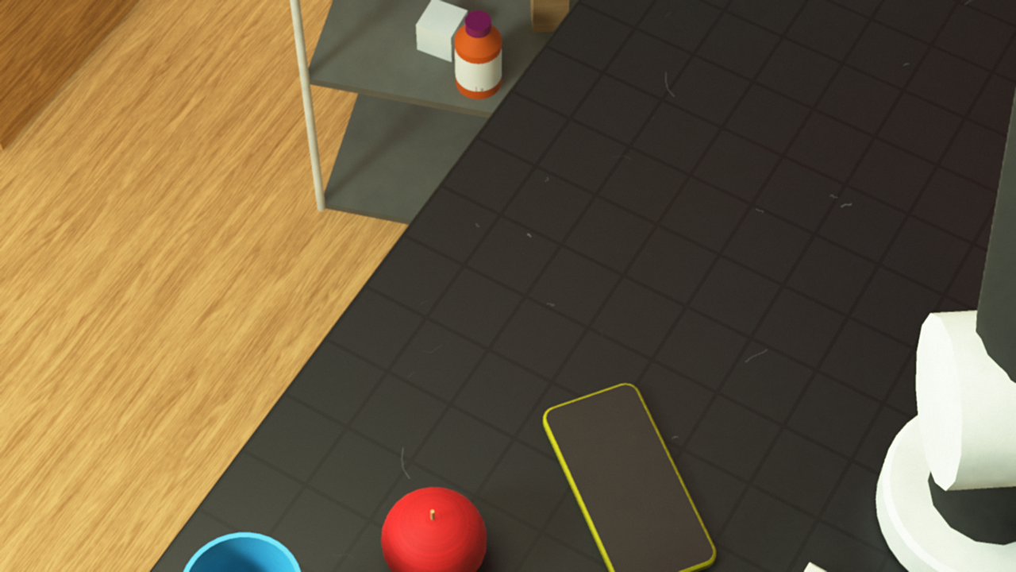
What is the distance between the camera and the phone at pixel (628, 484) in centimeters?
The phone at pixel (628, 484) appears at a camera distance of 137 cm.

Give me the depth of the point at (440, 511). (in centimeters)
The point at (440, 511) appears at a camera distance of 130 cm.

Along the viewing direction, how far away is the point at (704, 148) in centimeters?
The camera is separated from the point at (704, 148) by 154 cm.

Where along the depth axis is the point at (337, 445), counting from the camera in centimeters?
Relative to the camera, the point at (337, 445) sits at a depth of 140 cm.

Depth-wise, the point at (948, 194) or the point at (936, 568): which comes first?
Between the point at (948, 194) and the point at (936, 568), the one that comes first in depth is the point at (936, 568).

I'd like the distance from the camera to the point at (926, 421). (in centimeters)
The depth of the point at (926, 421) is 127 cm.

